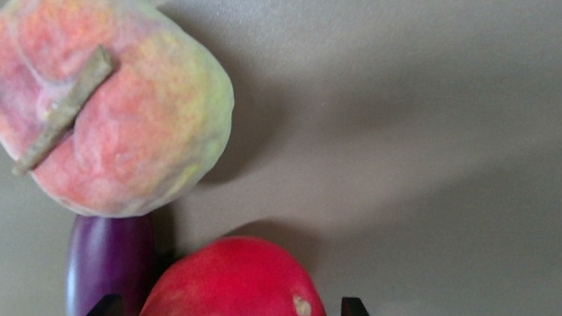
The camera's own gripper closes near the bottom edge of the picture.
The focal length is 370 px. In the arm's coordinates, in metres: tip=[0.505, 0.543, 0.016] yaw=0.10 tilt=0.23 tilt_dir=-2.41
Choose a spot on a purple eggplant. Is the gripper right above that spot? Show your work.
Purple eggplant: pixel (112, 250)
Going straight down, the gripper lands at: (236, 304)
Error right in the image ≈ -0.049 m
Error up in the image ≈ 0.028 m
Image right, in the arm's axes = (cos(yaw), sin(yaw)) = (cos(0.10), sin(0.10)) = (0.995, 0.100)
Image up, in the arm's axes = (-sin(yaw), cos(yaw)) = (-0.100, 0.995)
Move = error right × image right + error up × image up = -0.049 × (0.995, 0.100) + 0.028 × (-0.100, 0.995) = (-0.052, 0.023) m
Goal = tip + move = (0.505, 0.543) + (-0.052, 0.023) = (0.453, 0.566) m
Length of the move = √((-0.052)² + 0.023²) = 0.057 m
Lined up (within 0.02 m)? 0.057 ≥ 0.02, so no
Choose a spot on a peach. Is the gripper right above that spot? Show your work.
Peach: pixel (150, 131)
Going straight down, the gripper lands at: (236, 304)
Error right in the image ≈ -0.012 m
Error up in the image ≈ 0.084 m
Image right, in the arm's axes = (cos(yaw), sin(yaw)) = (cos(0.10), sin(0.10)) = (0.995, 0.100)
Image up, in the arm's axes = (-sin(yaw), cos(yaw)) = (-0.100, 0.995)
Move = error right × image right + error up × image up = -0.012 × (0.995, 0.100) + 0.084 × (-0.100, 0.995) = (-0.020, 0.082) m
Goal = tip + move = (0.505, 0.543) + (-0.020, 0.082) = (0.485, 0.625) m
Length of the move = √((-0.020)² + 0.082²) = 0.084 m
Lined up (within 0.02 m)? 0.084 ≥ 0.02, so no
